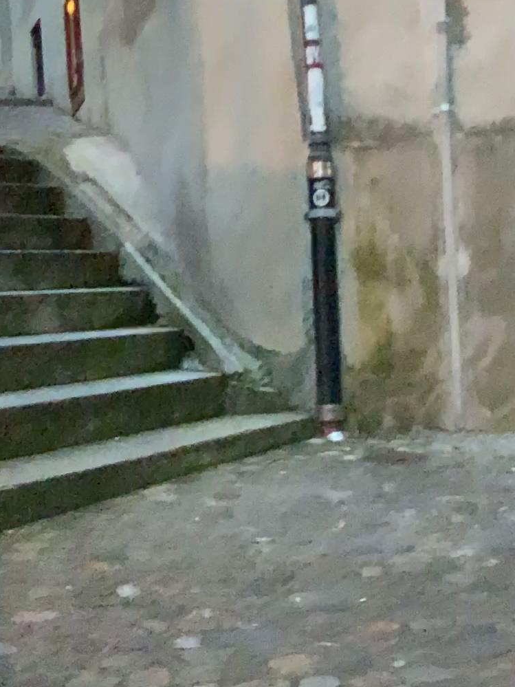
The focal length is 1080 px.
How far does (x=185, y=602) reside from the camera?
2664 millimetres

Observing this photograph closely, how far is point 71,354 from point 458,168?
1805mm

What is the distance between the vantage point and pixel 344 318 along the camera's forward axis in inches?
183

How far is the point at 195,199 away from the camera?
194 inches

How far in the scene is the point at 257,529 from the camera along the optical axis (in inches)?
127

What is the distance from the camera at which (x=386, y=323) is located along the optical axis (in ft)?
15.2

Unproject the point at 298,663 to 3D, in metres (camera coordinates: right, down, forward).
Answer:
(0.09, 0.66, 2.26)

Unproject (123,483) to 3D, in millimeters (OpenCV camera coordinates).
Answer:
(-441, 462, 3662)

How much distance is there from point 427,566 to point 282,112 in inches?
99.2

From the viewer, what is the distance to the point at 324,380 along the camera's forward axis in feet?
15.2

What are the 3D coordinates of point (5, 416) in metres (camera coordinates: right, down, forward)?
(-0.85, 0.25, 3.78)

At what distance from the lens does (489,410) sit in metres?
4.55

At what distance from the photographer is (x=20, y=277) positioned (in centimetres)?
473

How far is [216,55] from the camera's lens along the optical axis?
15.9 ft
